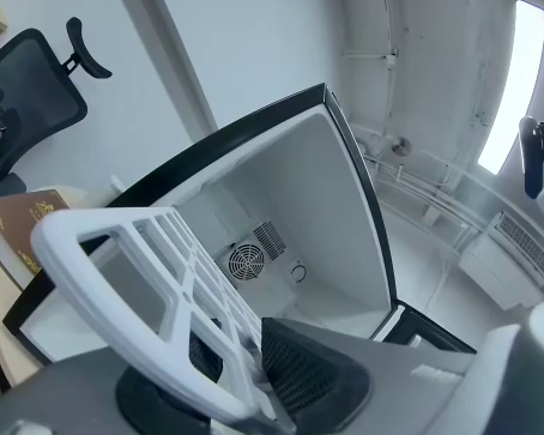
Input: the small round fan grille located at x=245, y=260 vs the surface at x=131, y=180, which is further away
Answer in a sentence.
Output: Of the small round fan grille located at x=245, y=260 and the surface at x=131, y=180, the camera is farther from the surface at x=131, y=180.
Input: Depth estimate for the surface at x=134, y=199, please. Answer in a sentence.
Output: From where the picture was taken, the surface at x=134, y=199 is about 11.2 centimeters away.
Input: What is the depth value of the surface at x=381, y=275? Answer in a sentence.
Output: The surface at x=381, y=275 appears at a camera distance of 26.9 centimeters.
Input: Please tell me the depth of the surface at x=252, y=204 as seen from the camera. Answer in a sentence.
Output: The distance between the lens and the surface at x=252, y=204 is 36.7 centimeters.
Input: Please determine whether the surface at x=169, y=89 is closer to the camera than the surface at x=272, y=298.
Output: no
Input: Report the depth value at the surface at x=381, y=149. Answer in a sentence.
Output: The surface at x=381, y=149 has a depth from the camera of 188.6 centimeters.
